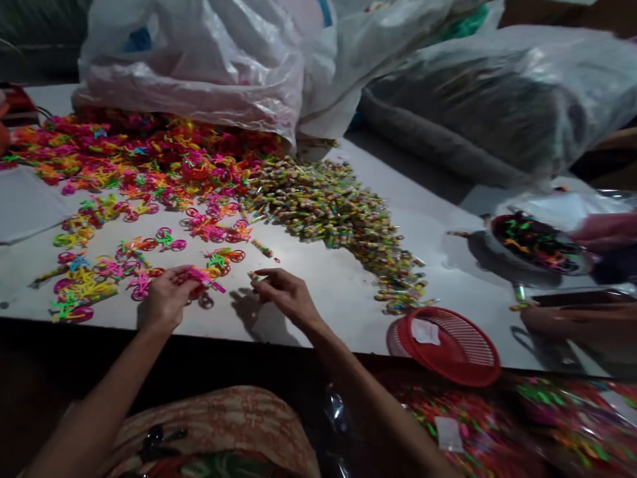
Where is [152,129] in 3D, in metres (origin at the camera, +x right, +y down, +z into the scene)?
(-0.409, -0.384, 0.434)

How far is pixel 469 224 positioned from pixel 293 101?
0.61m

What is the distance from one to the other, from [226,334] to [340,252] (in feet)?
1.08

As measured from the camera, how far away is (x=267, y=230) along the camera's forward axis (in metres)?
0.48

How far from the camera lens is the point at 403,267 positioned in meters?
0.55

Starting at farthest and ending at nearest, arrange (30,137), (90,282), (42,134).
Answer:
1. (42,134)
2. (30,137)
3. (90,282)

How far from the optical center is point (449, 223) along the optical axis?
749mm

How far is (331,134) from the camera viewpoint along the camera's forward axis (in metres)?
0.68

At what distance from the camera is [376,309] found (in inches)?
18.82

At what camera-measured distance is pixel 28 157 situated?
30.3 centimetres

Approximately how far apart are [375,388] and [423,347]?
0.641 feet

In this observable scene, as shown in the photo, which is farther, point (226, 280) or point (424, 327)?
point (424, 327)

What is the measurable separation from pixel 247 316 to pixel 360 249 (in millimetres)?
320

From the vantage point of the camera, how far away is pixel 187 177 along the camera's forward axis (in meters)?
0.45

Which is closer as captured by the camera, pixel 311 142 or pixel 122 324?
pixel 122 324

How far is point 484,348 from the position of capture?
484 millimetres

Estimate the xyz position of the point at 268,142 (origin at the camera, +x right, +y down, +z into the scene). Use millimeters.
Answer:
(-135, -357, 586)

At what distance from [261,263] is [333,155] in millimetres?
595

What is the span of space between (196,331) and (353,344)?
27.1 centimetres

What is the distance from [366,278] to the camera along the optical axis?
0.52 meters

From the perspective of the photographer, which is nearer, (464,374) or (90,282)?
(90,282)

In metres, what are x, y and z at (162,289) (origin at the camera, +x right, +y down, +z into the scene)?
(-0.208, 0.097, 0.238)

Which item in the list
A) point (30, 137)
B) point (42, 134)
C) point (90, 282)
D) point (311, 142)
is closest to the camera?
point (90, 282)
